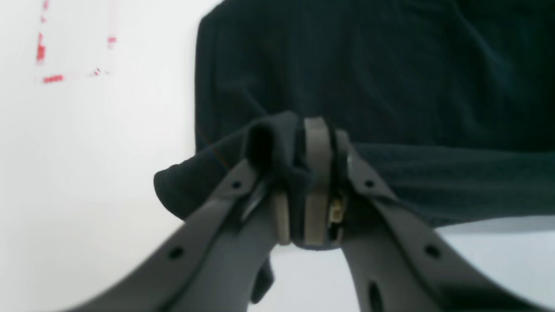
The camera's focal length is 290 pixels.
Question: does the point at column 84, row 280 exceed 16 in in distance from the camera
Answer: No.

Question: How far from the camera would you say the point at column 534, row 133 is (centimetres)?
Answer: 18.8 cm.

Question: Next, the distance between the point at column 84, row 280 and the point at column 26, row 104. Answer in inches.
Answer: 8.1 in.

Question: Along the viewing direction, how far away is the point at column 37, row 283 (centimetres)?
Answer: 27.2 cm.

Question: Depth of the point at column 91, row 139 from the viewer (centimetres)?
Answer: 30.8 cm.

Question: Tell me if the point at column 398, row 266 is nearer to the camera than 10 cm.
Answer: Yes.

